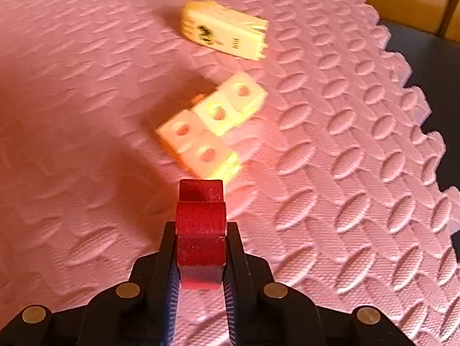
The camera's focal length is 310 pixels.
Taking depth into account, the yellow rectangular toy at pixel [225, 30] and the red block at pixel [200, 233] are 0.152 meters apart.
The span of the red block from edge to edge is 0.017 meters.
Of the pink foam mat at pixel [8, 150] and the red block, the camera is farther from the pink foam mat.
